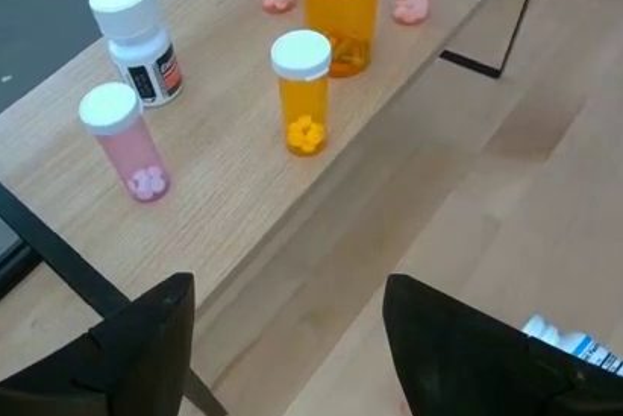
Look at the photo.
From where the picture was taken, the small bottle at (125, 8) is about 0.244 m away.
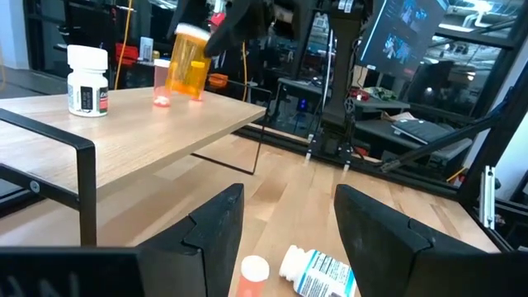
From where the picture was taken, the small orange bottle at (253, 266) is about 0.250 m away.
